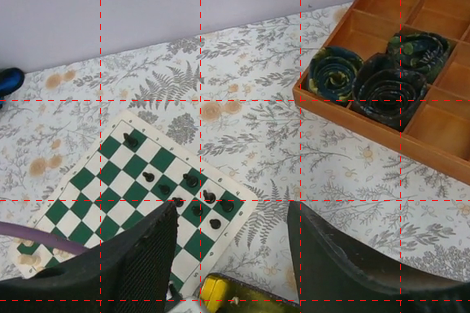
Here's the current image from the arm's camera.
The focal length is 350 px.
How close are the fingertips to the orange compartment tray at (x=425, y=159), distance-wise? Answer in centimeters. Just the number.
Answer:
42.0
